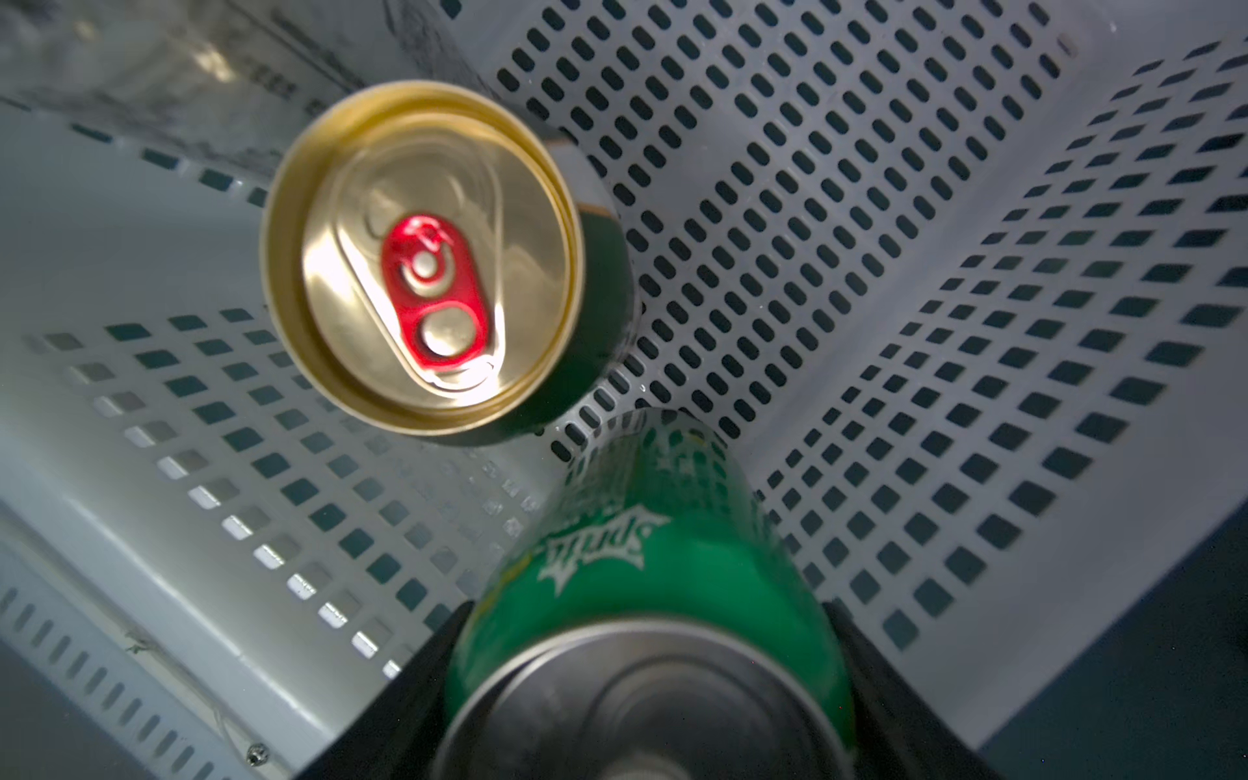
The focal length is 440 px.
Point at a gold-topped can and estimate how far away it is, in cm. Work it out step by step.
Position in the image: (448, 277)
Edge pixels: (376, 424), (518, 115)
Apparent span = √((518 - 376)² + (424 - 115)²) = 340 px
True span ≈ 5.3 cm
Depth = focal length × true span / apparent span = 440 × 5.3 / 340 = 6.9 cm
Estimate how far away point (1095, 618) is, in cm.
9.1
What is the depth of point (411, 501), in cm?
13.7
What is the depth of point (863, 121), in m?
0.179
